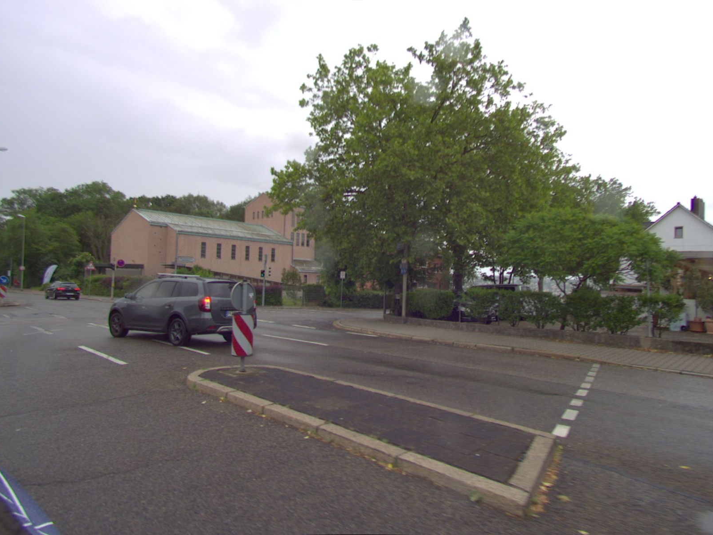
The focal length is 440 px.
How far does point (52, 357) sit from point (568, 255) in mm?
12780

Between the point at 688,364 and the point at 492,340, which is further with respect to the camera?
the point at 492,340

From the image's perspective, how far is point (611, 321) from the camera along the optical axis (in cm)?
1180

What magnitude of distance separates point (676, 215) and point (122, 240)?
71.0 meters

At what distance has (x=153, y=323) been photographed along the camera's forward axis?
10458 mm

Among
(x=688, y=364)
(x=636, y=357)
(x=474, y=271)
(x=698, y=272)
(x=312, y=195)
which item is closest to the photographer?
(x=688, y=364)

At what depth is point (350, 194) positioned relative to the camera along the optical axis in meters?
17.1

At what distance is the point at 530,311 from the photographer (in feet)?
44.2

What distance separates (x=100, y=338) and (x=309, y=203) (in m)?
10.0

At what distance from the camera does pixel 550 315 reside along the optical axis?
13.3 meters

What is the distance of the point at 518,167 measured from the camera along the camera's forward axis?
16.9m

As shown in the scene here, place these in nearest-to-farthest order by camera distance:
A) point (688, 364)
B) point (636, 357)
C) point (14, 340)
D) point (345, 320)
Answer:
1. point (688, 364)
2. point (636, 357)
3. point (14, 340)
4. point (345, 320)

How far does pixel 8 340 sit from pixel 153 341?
3.52 meters

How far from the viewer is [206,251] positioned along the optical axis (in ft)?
217

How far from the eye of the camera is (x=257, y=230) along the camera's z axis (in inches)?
3124

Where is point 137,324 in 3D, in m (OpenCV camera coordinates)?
(-5.34, 1.35, 10.87)

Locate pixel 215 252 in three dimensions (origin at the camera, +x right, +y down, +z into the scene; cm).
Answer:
(-2122, -217, 6730)

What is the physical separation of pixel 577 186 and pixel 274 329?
37.9m

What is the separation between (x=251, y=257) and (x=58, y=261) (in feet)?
104

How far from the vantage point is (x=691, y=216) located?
33.6m

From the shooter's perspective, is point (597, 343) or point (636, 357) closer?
point (636, 357)

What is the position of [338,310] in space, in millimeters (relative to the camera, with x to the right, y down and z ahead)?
(-1633, 3734, 39734)

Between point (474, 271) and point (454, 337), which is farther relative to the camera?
point (474, 271)
